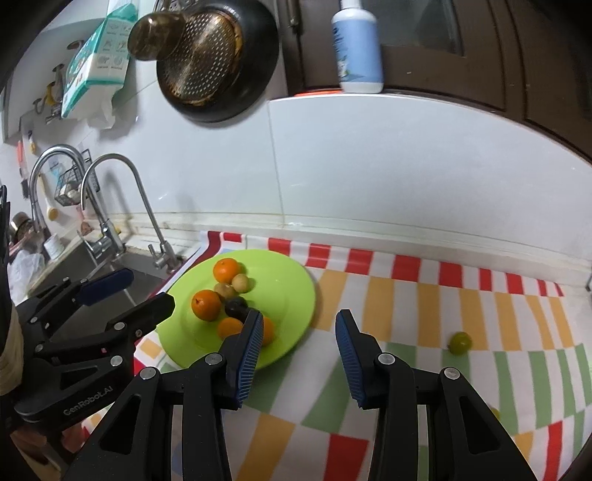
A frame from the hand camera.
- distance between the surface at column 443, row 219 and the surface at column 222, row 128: 14.2 inches
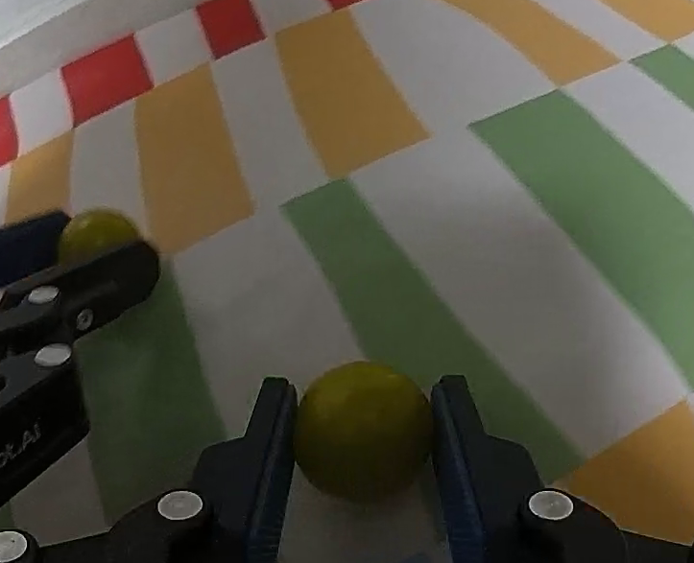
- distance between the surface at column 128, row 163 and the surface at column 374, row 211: 4.2 inches
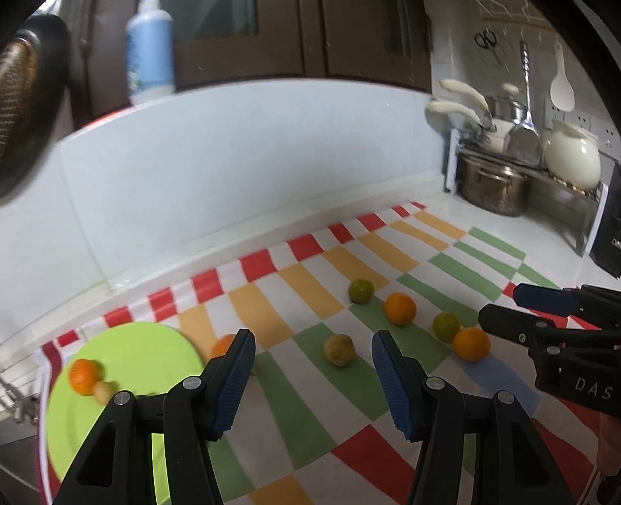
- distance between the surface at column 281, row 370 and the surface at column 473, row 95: 23.5 inches
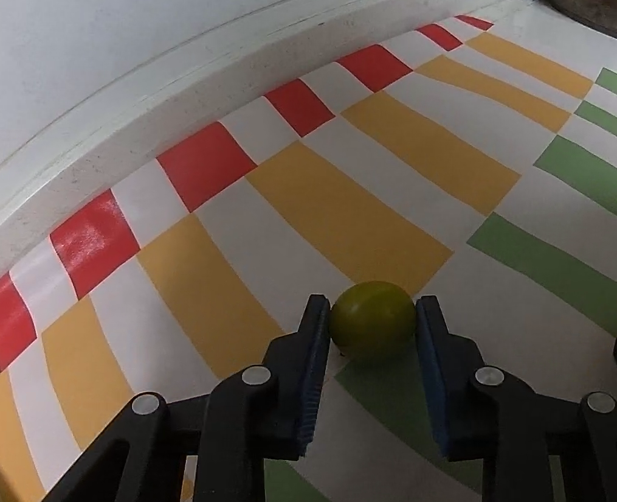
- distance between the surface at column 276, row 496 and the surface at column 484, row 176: 6.5 inches
